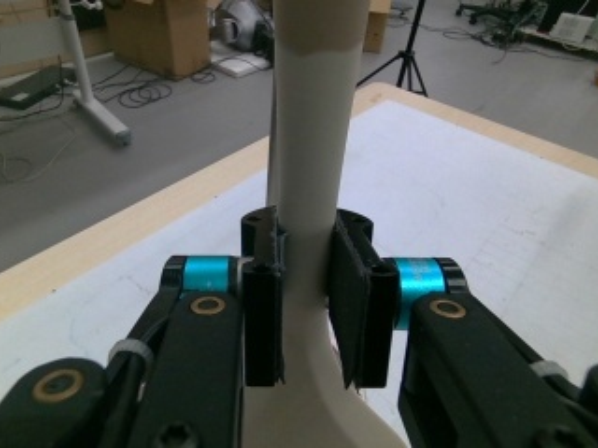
Work out how far the surface at (204, 30) is from the spatula @ (313, 187).
Close to 2.37 m.
Please tell me the depth of the spatula @ (313, 187) as seen from the camera.
About 0.09 m from the camera.
I need to know: is the surface at (10, 135) over 0.8 m from the camera? Reply YES or NO.
YES.
When you look at this photo, can you tell me which of the two, the surface at (469, 247) or the surface at (219, 58), is positioned farther away from the camera that took it?
The surface at (219, 58) is the more distant one.
